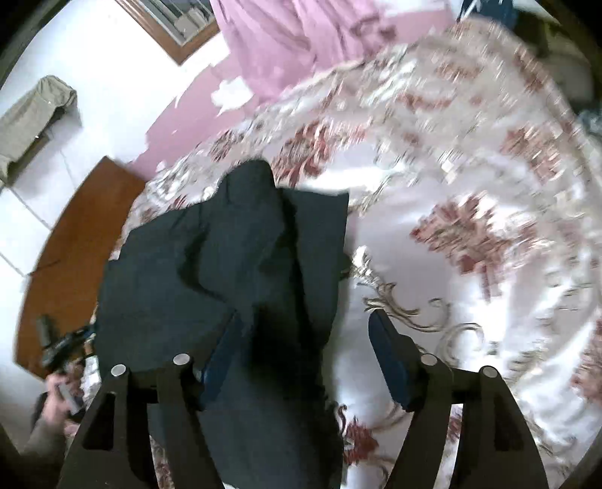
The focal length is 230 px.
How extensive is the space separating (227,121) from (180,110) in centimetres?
29.2

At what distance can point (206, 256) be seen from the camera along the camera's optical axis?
0.568 ft

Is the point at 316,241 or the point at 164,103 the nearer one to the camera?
the point at 316,241

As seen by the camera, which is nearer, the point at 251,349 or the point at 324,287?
the point at 251,349

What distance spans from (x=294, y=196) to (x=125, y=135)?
5.230ft

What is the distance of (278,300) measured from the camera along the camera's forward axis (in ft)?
0.44

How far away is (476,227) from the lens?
18.1 centimetres

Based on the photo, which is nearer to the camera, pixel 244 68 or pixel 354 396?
pixel 354 396

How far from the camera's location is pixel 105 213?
3.410 ft

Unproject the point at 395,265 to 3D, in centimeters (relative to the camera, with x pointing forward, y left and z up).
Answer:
(18.0, -7.6, -1.0)

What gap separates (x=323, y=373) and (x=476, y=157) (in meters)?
0.36

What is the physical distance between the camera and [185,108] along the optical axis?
0.95 meters

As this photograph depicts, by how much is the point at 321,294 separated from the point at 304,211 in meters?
0.06

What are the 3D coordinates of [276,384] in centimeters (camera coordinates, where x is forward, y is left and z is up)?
(10.2, 1.3, -6.5)

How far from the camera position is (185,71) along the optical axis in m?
0.76

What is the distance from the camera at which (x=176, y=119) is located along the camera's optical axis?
3.270 feet

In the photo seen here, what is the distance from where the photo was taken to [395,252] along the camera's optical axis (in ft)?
0.61

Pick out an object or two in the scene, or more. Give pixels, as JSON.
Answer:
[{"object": "brown wooden panel", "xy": [75, 256]}]
